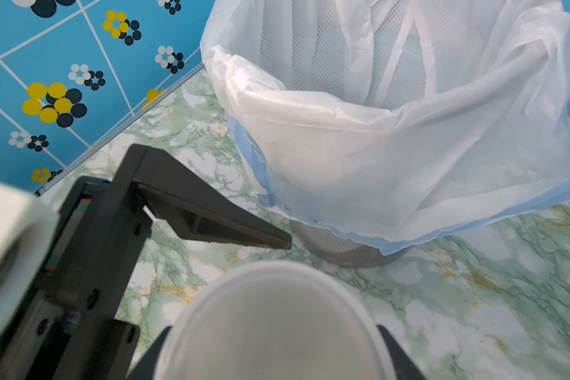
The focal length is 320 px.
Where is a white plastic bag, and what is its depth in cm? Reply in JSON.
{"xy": [388, 35], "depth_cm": 34.9}
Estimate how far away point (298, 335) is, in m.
0.076
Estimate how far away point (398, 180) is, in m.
0.197
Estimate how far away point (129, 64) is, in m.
0.632
